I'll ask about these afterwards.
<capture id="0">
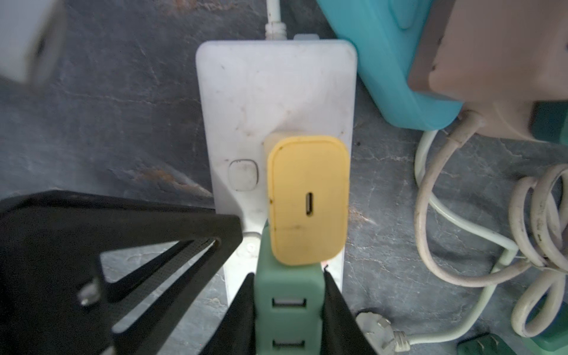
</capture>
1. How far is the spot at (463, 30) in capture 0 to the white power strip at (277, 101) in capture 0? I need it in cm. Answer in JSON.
{"value_cm": 7.7}
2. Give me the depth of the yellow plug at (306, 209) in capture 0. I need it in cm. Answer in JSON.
{"value_cm": 7.0}
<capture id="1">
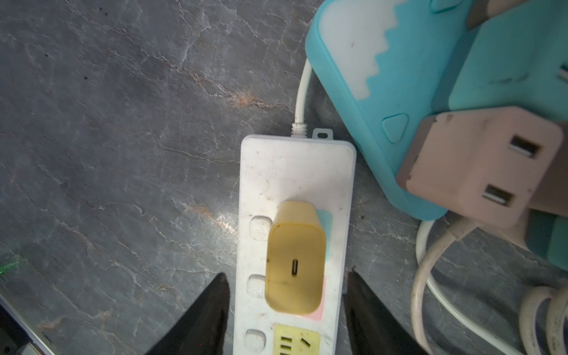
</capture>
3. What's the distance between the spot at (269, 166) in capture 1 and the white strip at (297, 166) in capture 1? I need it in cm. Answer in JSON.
{"value_cm": 1.9}
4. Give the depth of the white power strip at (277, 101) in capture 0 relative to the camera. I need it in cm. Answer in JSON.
{"value_cm": 9.9}
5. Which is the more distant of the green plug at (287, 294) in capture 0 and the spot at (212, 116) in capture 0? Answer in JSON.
{"value": "spot at (212, 116) in capture 0"}
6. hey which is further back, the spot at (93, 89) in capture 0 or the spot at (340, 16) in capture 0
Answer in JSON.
{"value": "spot at (93, 89) in capture 0"}
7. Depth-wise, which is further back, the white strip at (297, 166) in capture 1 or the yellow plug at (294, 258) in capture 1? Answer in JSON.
{"value": "white strip"}
